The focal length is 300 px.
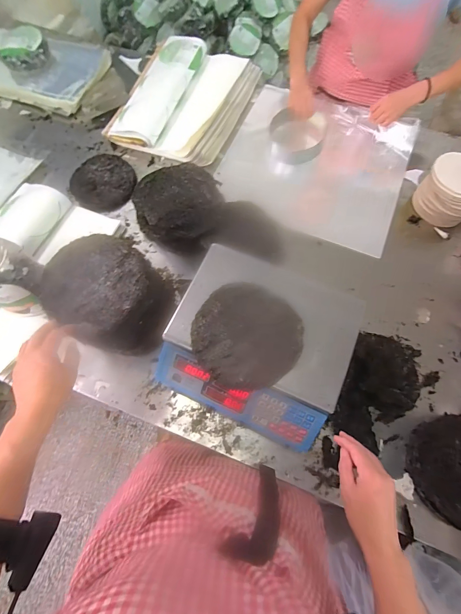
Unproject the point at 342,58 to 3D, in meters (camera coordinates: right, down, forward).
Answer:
(0.357, -0.790, 0.965)

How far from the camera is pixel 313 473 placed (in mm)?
650

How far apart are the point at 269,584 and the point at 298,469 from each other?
1.393ft

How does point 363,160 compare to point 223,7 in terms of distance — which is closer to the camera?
point 363,160

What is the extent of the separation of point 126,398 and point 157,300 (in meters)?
0.259

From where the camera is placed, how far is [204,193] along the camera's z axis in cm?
78.3

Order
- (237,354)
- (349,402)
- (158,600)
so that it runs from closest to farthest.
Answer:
(158,600), (237,354), (349,402)

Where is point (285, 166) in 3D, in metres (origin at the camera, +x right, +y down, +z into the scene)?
(0.182, -0.469, 1.011)

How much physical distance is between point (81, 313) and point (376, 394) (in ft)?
2.144

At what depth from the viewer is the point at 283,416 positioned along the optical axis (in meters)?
0.566

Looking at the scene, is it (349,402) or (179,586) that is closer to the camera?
(179,586)

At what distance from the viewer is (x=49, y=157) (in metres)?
0.970

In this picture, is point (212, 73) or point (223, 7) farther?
point (223, 7)

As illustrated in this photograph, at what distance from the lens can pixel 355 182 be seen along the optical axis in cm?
112.3

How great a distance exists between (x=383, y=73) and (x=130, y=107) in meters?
0.805

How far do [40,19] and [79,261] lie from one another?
158.4 cm

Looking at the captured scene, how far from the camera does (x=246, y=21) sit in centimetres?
159.1

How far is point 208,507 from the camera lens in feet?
1.276

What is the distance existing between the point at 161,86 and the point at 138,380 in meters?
0.962

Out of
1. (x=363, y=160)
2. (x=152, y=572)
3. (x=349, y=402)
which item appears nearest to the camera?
(x=152, y=572)

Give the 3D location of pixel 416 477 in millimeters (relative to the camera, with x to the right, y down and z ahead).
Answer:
(380, 349, 621)

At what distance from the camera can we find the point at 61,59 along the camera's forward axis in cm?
109.7

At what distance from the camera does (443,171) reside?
82.9 cm
